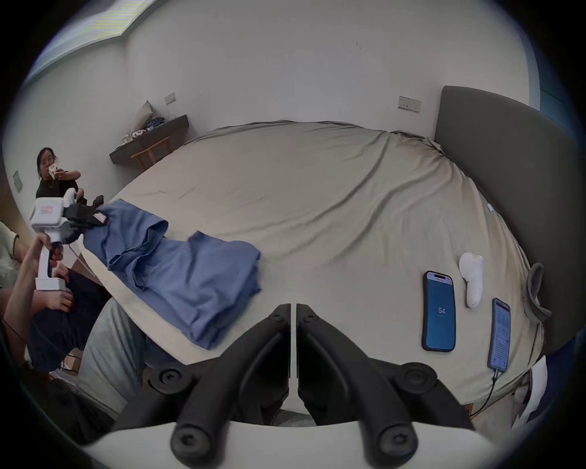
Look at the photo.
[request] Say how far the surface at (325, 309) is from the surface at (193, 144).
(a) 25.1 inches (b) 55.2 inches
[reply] b
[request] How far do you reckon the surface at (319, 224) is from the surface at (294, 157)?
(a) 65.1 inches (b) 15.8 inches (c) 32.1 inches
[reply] b
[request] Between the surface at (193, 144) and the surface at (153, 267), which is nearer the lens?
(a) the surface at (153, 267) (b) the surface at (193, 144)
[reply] a
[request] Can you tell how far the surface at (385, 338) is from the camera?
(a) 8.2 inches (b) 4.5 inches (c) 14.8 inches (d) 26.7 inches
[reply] a
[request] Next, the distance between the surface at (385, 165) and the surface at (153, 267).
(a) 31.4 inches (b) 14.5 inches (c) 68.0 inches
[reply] a
